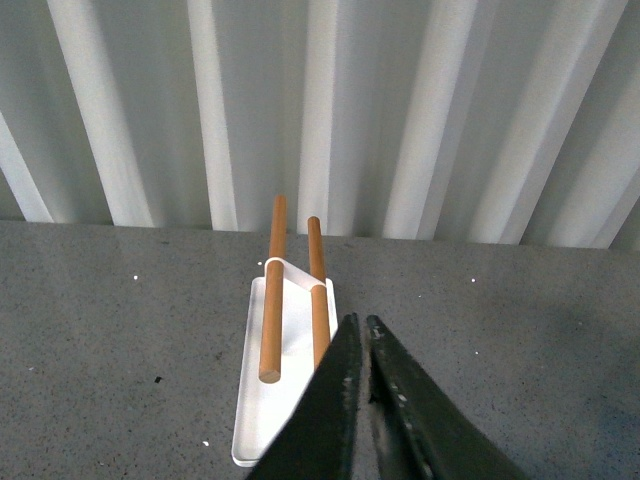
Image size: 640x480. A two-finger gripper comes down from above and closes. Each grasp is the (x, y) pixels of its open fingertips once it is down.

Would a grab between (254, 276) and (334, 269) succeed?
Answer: Yes

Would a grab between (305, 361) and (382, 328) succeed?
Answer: No

